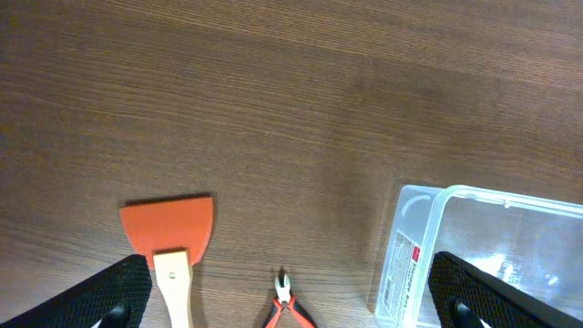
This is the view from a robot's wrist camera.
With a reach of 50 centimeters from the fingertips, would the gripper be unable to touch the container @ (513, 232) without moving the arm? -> No.
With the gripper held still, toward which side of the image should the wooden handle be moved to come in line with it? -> right
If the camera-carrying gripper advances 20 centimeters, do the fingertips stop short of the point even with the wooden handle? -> No.
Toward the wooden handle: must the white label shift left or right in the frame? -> left
